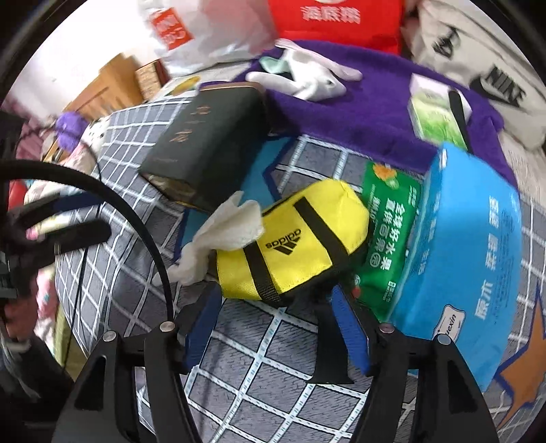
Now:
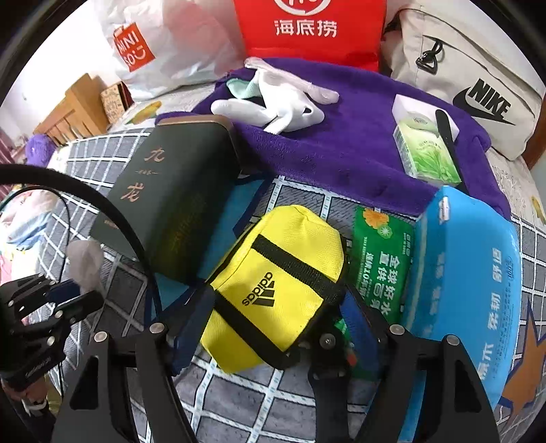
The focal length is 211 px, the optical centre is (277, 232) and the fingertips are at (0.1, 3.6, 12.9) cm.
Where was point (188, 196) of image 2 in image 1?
[225, 145]
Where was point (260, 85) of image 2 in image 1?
[290, 62]
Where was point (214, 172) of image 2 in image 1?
[248, 129]
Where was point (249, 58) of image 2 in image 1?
[280, 40]
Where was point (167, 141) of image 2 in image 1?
[210, 101]
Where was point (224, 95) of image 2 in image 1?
[257, 69]
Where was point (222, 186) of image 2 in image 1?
[254, 141]
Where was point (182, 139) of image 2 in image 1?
[223, 100]
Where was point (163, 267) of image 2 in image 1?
[201, 200]
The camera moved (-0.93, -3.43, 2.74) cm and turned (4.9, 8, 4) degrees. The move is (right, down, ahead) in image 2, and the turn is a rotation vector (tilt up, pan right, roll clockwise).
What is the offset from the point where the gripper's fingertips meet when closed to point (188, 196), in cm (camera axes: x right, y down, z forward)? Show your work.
In image 1: (225, 145)
Lens distortion: too large to triangulate
Depth by eye ≈ 12.2 cm
Right of the camera ≈ -5.5 cm
Down from the camera ≈ -2.2 cm
From the fingertips = (right, down, depth) - fingertips = (-5.5, -2.2, 12.2) - (0.1, 3.6, 12.9) = (-5.6, -5.8, -0.7) cm
Would the fingertips close on that exact spot? no
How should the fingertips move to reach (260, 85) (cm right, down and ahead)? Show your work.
In image 1: (290, 62)
Lens distortion: too large to triangulate
Depth by eye ≈ 18.6 cm
Right of the camera ≈ -1.8 cm
Down from the camera ≈ -15.8 cm
From the fingertips = (right, down, depth) - fingertips = (-1.8, -15.8, 18.6) - (0.1, 3.6, 12.9) = (-1.9, -19.4, 5.7) cm
Would the fingertips close on that exact spot? no
